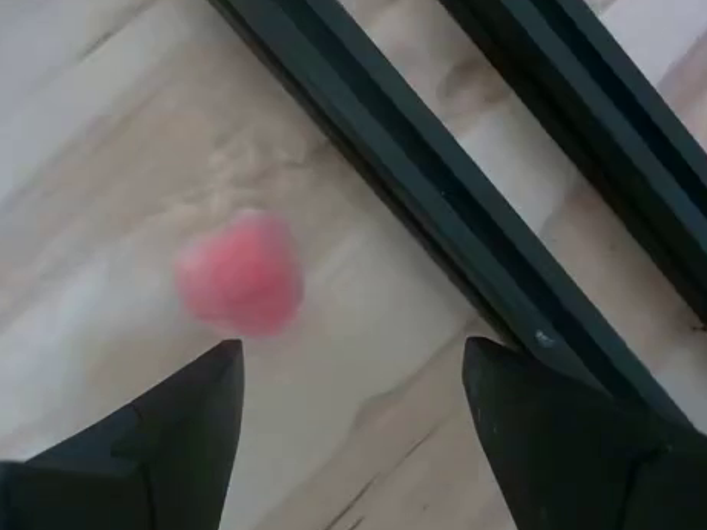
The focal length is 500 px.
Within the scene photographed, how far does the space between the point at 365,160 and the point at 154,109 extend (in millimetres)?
64

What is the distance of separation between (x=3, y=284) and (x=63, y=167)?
37mm

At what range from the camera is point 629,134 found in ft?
0.499

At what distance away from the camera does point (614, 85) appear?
15.3 cm

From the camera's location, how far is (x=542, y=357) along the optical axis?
145 mm

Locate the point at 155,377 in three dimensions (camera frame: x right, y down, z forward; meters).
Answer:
(-0.057, 0.033, 0.139)

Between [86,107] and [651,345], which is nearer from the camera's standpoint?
[86,107]

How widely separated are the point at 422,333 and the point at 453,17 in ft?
0.317

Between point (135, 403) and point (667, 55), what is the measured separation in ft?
0.580

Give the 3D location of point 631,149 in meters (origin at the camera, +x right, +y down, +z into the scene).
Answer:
(0.080, -0.034, 0.152)

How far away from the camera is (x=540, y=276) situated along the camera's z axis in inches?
5.74

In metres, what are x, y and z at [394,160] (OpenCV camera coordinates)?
(0.011, -0.029, 0.138)

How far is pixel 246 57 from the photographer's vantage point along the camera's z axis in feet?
0.481

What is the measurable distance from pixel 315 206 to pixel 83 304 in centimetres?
7.3

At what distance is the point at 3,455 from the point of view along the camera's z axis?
13.0cm

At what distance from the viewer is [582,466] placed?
7.0 centimetres

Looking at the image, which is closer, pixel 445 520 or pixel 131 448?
pixel 131 448

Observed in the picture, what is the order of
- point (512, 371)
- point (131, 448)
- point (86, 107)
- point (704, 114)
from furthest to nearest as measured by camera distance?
point (704, 114), point (86, 107), point (512, 371), point (131, 448)

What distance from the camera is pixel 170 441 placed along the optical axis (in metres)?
0.062

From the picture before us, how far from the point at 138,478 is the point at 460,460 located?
0.122m

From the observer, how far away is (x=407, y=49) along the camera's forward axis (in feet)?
0.499

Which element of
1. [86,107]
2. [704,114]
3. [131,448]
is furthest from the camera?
[704,114]

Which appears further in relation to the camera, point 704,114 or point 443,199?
point 704,114
